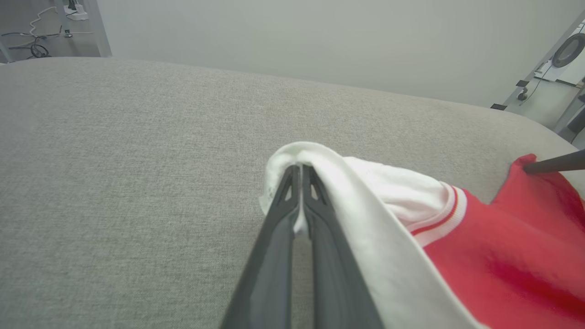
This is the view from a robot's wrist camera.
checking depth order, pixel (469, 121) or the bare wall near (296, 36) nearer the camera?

pixel (469, 121)

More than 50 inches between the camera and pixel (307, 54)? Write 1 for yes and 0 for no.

0

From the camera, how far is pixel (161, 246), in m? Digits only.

0.139

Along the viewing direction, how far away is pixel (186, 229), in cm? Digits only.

14.9

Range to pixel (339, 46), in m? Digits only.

0.555

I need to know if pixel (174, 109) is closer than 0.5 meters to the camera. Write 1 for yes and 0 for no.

1

